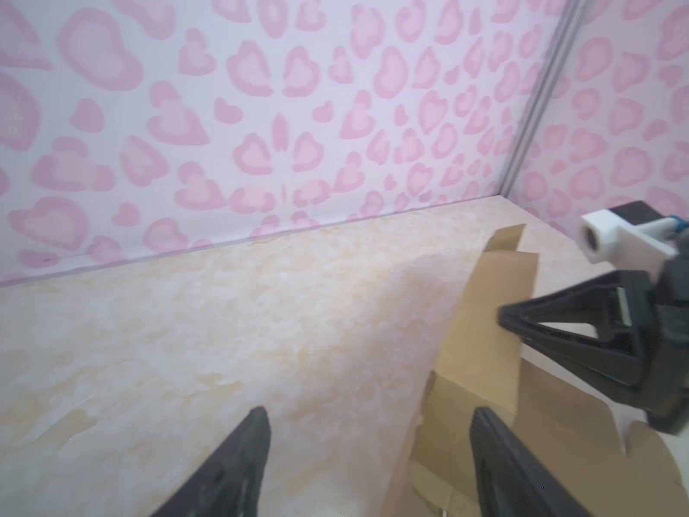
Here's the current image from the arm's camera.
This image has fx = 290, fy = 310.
The cardboard at x=559, y=418, left of the hand or right of it?
=> right
Is the gripper going to be short of the cardboard at x=559, y=418 even after moving 20 centimeters in the direction it points? True or false?
=> false
